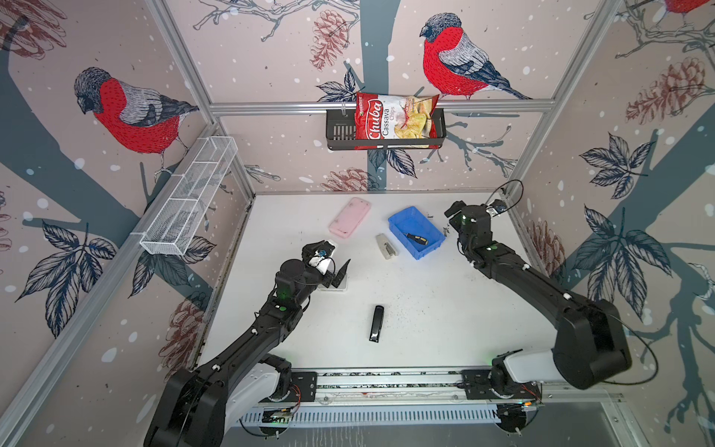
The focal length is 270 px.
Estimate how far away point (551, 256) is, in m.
0.997
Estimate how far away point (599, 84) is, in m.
0.784
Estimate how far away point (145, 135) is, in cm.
70.8
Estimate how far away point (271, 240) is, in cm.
107.7
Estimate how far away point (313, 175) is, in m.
1.214
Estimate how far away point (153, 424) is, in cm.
40.8
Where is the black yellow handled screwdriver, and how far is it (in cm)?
(422, 240), 103.6 cm
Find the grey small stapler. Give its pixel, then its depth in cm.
(387, 250), 100.2 cm
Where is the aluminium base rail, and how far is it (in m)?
(444, 386), 0.760 m
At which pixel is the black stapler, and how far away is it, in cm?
(375, 334), 81.0 cm
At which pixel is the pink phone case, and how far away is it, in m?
(348, 216), 1.131 m
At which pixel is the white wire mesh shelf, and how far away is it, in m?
(175, 224), 0.725 m
